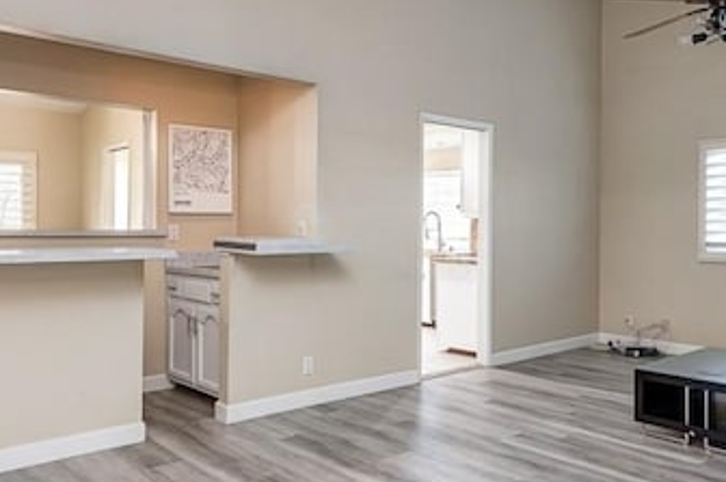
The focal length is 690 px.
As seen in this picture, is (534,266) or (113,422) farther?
(534,266)

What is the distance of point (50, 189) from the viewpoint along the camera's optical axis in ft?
16.4

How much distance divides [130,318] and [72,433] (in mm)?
679

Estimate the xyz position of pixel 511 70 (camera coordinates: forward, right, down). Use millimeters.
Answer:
(6136, 1358, -1553)

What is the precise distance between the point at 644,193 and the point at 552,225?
107 centimetres

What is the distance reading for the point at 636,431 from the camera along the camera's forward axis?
4.14 m

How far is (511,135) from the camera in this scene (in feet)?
20.2

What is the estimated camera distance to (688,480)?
3.34 metres

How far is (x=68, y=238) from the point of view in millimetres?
4992

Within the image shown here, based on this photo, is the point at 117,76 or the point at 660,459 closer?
the point at 660,459

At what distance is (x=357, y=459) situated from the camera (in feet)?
12.5

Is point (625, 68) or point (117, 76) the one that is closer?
point (117, 76)

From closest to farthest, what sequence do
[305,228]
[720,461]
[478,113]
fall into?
[720,461]
[305,228]
[478,113]

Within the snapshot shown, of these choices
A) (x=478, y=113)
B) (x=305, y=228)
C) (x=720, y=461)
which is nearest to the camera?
(x=720, y=461)

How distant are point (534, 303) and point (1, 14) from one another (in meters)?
4.78

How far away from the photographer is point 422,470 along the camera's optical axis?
3.61 metres

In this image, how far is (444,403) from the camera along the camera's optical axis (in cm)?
492

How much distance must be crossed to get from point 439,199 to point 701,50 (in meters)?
3.87

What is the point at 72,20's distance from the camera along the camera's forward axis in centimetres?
375

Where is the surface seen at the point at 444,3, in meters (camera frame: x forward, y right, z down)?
(5.57, 0.68, -1.95)

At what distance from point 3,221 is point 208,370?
1.66 m

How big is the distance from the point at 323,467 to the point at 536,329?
3380 millimetres

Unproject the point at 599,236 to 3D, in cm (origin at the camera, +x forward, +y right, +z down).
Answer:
(709, 252, -5)
